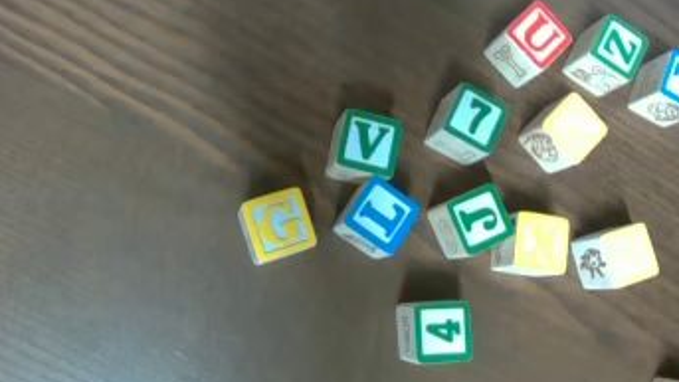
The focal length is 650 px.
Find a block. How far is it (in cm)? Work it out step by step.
Location: (274, 214)
Edges: (243, 236), (307, 215)
Size in pixels = sqrt((307 - 243)^2 + (236 - 215)^2) = 67 px
Actual size ≈ 3.2 cm
Depth = focal length * actual size / size in pixels = 650 * 3.2 / 67 = 31.0 cm
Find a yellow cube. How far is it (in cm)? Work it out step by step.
Location: (565, 133)
Edges: (534, 160), (592, 109)
Size in pixels = sqrt((592 - 534)^2 + (160 - 109)^2) = 77 px
Actual size ≈ 4.1 cm
Depth = focal length * actual size / size in pixels = 650 * 4.1 / 77 = 34.6 cm
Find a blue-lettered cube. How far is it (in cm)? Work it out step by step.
Location: (375, 224)
Edges: (358, 249), (398, 190)
Size in pixels = sqrt((398 - 358)^2 + (249 - 190)^2) = 71 px
Actual size ≈ 3.6 cm
Depth = focal length * actual size / size in pixels = 650 * 3.6 / 71 = 33.0 cm
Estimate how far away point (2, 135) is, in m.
0.314
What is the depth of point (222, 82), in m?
0.341
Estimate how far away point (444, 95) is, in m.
0.368
